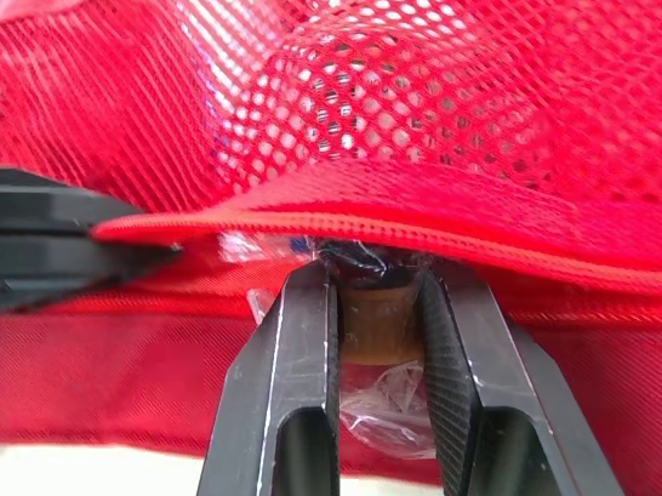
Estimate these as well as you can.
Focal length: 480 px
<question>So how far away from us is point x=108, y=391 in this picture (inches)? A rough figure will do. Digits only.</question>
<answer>5</answer>
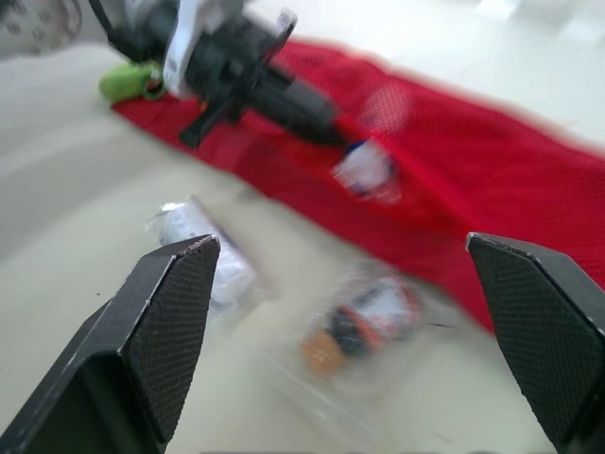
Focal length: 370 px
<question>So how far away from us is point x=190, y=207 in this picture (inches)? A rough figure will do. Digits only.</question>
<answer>9</answer>
